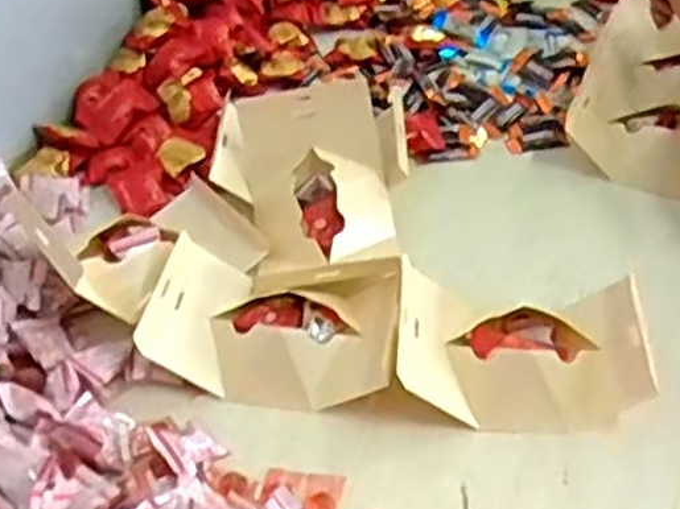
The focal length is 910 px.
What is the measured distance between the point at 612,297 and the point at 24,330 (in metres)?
0.473

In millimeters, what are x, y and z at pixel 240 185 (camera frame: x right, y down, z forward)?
(-95, -66, 875)

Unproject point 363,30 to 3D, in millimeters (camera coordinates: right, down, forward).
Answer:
(28, -266, 1081)

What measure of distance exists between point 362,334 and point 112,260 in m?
0.219

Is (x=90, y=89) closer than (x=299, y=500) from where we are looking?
No

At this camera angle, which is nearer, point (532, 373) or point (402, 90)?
point (532, 373)

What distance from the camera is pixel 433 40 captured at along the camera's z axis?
1066 millimetres

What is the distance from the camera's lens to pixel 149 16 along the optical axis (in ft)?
3.356

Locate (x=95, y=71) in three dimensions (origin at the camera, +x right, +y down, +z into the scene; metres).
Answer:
(-0.267, -0.200, 1.007)

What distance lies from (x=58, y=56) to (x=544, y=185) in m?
0.522

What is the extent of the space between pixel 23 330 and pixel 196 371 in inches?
5.57

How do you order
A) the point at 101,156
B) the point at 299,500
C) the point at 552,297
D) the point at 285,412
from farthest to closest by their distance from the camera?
the point at 101,156, the point at 552,297, the point at 285,412, the point at 299,500

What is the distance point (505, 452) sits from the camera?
0.680 meters

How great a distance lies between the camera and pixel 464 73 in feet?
3.337

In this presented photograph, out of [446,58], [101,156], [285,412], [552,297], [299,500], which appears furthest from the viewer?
[446,58]

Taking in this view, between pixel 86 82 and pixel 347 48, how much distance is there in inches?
11.72

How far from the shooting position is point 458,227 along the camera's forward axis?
2.785ft

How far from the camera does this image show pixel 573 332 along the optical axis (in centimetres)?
72.9

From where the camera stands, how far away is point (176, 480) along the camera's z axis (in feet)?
2.092

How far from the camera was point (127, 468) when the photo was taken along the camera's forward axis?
67.2cm

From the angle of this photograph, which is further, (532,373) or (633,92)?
(633,92)

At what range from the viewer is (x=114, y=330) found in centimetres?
76.8

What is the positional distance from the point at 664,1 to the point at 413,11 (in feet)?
0.987
